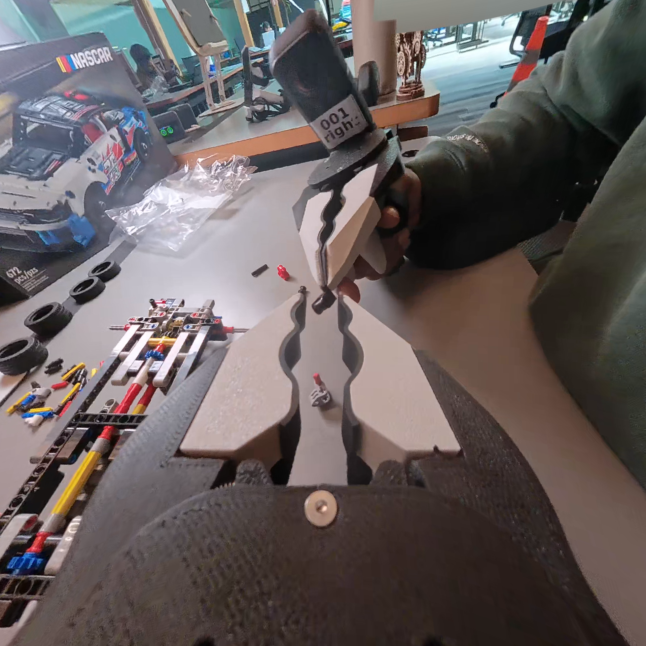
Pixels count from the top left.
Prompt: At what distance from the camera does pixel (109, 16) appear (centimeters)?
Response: 372.8

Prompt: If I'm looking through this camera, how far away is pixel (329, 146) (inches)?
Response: 9.6

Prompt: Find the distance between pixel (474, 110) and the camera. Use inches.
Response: 101.7

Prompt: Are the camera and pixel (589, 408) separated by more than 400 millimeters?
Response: no

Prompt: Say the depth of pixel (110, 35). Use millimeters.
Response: 3741

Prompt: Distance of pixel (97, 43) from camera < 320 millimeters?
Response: no

